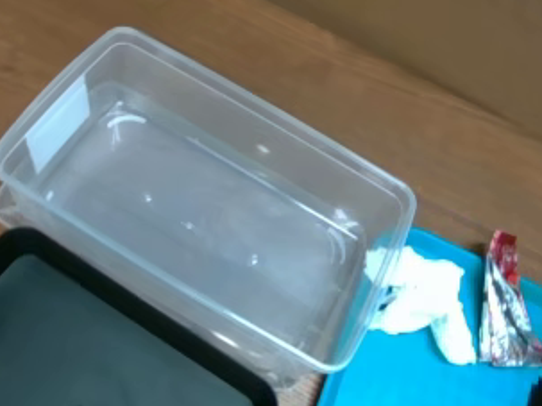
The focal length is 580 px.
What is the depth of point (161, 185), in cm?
56.8
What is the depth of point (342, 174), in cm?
52.5
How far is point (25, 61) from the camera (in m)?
0.603
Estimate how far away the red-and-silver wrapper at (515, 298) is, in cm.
55.8
